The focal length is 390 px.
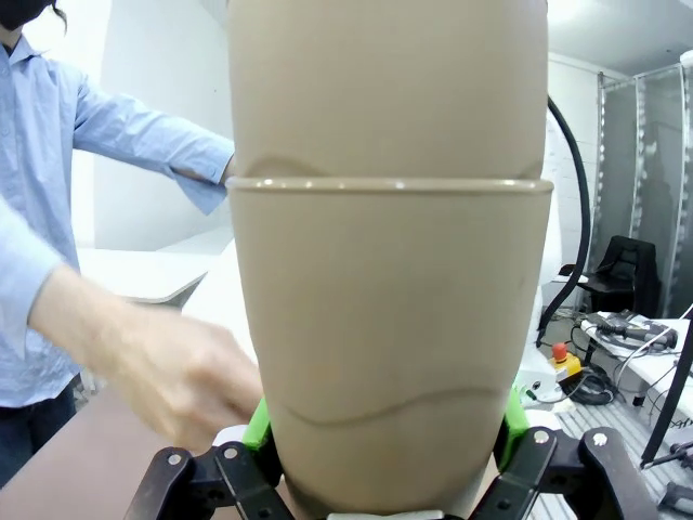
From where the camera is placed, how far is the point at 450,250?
6.3cm

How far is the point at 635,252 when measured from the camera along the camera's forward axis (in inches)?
93.53

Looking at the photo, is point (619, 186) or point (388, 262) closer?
point (388, 262)

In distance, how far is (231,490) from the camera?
8.2 cm

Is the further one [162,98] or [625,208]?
[625,208]

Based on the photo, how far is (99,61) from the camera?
145.2cm

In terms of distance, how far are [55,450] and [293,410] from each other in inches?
19.97

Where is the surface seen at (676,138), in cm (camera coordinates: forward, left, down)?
(242.6, -287.3, -113.5)

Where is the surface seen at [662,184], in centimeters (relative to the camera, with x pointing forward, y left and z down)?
(270.1, -285.9, -75.7)

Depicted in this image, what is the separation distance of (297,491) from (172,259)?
1.552 meters

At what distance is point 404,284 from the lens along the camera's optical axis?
6.5 cm

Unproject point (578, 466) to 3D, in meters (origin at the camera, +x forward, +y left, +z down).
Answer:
(0.080, -0.059, 0.051)

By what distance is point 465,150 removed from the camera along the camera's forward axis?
0.195ft

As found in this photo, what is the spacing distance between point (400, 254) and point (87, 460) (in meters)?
0.511

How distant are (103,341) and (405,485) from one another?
21.6cm

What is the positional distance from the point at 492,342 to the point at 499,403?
0.073 feet

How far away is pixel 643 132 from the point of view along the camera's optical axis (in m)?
2.910

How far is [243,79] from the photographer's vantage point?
6.4 centimetres

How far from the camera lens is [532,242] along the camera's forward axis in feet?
0.230

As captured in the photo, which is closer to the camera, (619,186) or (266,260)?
(266,260)

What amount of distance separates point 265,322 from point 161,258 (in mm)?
1606

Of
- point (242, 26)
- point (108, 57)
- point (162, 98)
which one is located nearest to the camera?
point (242, 26)

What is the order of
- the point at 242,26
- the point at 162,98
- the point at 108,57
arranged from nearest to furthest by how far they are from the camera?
the point at 242,26 < the point at 108,57 < the point at 162,98
